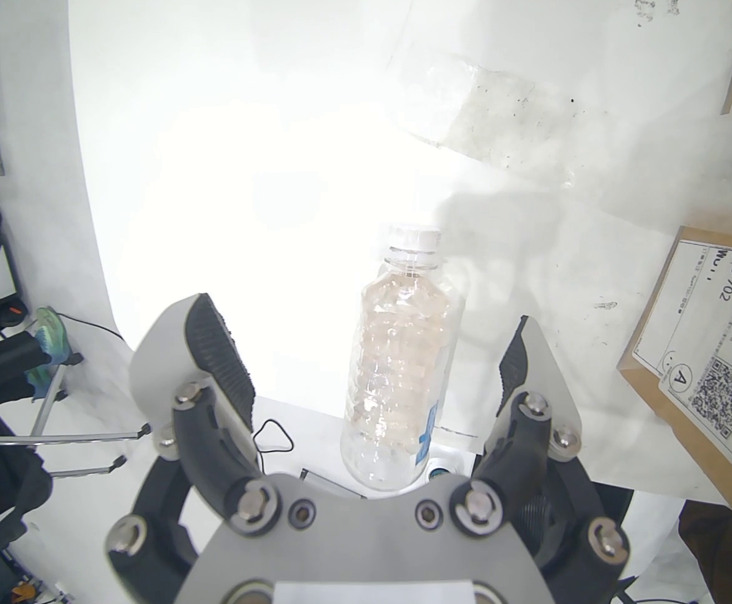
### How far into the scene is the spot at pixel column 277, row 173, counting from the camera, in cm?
21.2 centimeters.

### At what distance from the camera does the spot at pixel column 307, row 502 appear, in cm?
6.0 centimeters.

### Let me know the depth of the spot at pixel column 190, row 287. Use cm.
26.8 centimeters.

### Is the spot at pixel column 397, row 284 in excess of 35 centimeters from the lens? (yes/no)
No.

